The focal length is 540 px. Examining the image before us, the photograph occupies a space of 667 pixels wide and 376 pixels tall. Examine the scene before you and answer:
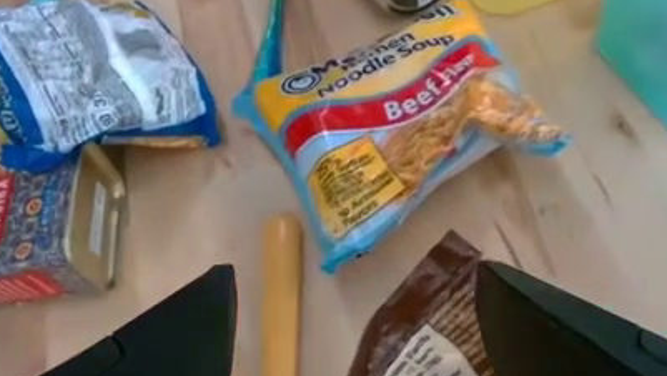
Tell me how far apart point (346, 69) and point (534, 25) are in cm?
13.6

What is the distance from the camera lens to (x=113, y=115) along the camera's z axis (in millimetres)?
254

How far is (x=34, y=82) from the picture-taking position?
25.5 centimetres

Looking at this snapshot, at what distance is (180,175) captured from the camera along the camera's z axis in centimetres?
29.2

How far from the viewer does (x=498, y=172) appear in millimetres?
277

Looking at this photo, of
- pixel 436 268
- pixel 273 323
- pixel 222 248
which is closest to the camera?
pixel 436 268

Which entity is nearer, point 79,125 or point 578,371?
point 578,371

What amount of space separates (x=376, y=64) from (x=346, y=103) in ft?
0.081

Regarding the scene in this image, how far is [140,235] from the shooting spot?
27.5cm

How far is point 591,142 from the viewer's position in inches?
11.08

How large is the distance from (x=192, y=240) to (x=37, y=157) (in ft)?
0.263

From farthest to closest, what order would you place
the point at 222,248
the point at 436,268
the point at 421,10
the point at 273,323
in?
the point at 421,10 → the point at 222,248 → the point at 273,323 → the point at 436,268

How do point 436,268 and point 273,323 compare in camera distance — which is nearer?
point 436,268

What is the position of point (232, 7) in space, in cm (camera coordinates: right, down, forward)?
(-6.6, -11.8, 35.5)

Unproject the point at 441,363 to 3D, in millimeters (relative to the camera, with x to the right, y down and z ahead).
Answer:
(40, 66, 202)

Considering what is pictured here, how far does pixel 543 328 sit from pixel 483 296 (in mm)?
23

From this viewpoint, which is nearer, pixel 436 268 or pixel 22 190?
pixel 436 268

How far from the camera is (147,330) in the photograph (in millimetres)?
76

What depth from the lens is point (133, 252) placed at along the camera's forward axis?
0.271m

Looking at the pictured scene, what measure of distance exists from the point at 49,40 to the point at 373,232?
0.649 feet

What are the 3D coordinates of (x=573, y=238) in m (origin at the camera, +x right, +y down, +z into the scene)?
(0.112, 0.024, 0.256)

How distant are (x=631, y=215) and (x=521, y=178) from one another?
5.2 cm

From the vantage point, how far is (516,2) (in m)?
0.323
